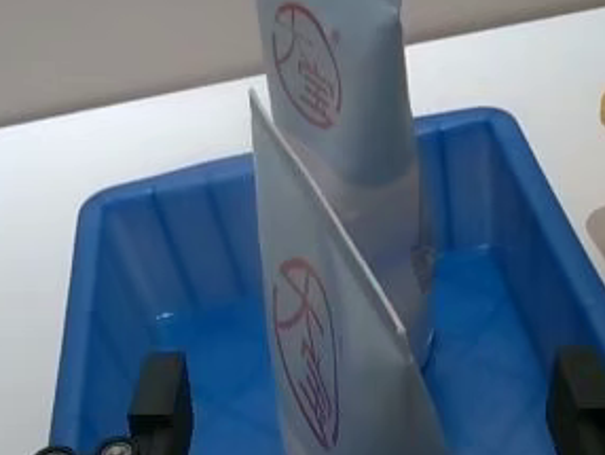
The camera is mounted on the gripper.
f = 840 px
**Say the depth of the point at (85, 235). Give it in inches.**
around 13.5 inches

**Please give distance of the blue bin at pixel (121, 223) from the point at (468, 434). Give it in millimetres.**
around 169 millimetres

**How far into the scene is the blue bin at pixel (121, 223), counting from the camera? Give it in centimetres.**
around 36.0 centimetres

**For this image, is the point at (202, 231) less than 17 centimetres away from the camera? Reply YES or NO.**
NO

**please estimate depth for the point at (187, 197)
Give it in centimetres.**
around 35.5 centimetres

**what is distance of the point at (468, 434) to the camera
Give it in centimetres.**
around 31.2 centimetres

